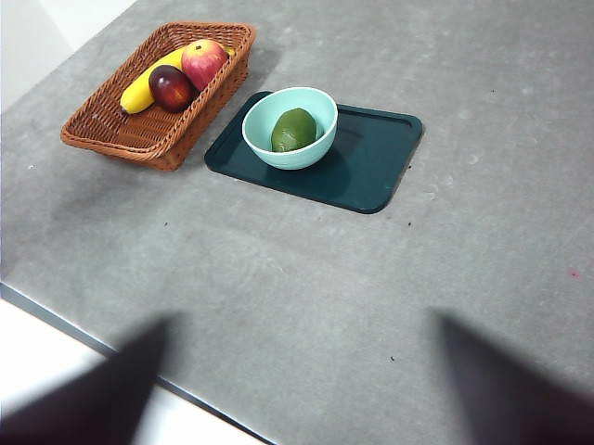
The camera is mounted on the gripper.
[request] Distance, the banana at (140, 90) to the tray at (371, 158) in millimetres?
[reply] 366 millimeters
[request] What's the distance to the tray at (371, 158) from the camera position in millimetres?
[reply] 525 millimeters
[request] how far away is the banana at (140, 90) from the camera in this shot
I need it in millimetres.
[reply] 631 millimeters
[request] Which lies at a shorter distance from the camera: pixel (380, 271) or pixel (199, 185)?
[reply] pixel (380, 271)
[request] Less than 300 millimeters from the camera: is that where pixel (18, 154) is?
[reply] no
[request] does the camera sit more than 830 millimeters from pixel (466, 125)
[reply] no
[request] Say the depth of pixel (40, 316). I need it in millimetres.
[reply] 484 millimeters
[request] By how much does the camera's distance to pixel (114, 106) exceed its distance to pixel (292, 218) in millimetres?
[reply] 143 millimeters
